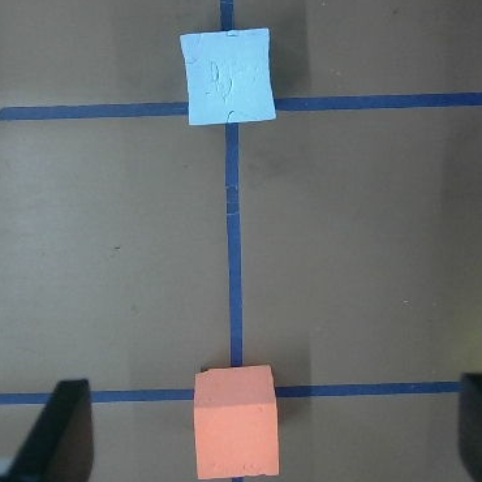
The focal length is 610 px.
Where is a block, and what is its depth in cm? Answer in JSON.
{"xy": [237, 429], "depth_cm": 44.6}
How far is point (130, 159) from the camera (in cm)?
46.8
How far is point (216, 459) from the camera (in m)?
0.45
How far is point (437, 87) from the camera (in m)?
0.46
